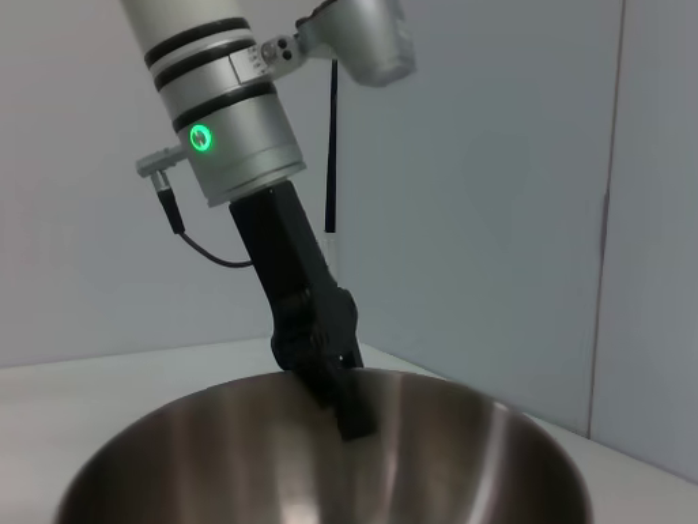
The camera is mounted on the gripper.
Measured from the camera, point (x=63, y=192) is 829 mm away.
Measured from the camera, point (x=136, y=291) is 885 mm away.
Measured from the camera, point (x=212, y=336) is 942 mm away.
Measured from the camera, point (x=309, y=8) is 931 mm away.
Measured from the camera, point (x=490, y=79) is 750 mm away.
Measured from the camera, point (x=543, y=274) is 713 mm away.
